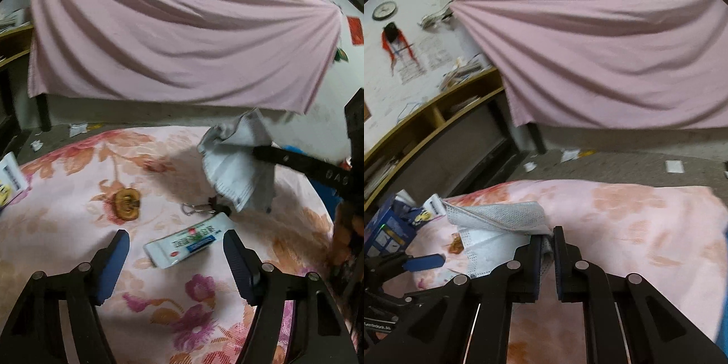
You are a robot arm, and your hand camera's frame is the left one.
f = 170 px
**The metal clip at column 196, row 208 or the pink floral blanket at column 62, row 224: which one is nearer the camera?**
In the comparison between the metal clip at column 196, row 208 and the pink floral blanket at column 62, row 224, the closer to the camera is the pink floral blanket.

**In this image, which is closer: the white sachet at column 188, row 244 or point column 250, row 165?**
Comparing the white sachet at column 188, row 244 with point column 250, row 165, the nearer to the camera is the white sachet at column 188, row 244.

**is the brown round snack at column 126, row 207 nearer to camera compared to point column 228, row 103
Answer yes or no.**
Yes.

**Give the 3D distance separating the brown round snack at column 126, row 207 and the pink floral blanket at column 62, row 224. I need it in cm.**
The pink floral blanket at column 62, row 224 lies at a distance from the brown round snack at column 126, row 207 of about 5.5 cm.

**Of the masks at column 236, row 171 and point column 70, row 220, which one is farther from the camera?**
In this photo, of point column 70, row 220 and the masks at column 236, row 171, the more distant one is the masks at column 236, row 171.

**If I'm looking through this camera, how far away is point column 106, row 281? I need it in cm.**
Point column 106, row 281 has a depth from the camera of 6.7 cm.

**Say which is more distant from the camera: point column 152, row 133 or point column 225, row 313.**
Of point column 152, row 133 and point column 225, row 313, the more distant from the viewpoint is point column 152, row 133.

